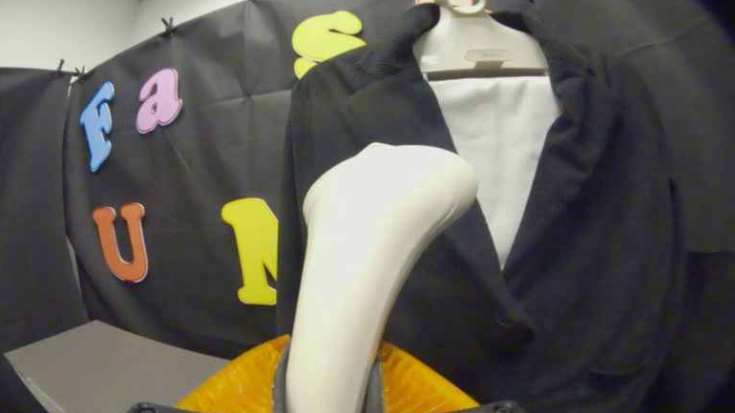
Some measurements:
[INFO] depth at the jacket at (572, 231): 217 millimeters
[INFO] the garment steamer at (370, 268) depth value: 119 millimeters
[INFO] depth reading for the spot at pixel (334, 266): 120 millimeters
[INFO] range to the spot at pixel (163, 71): 721 millimeters
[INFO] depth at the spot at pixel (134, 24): 1126 millimeters
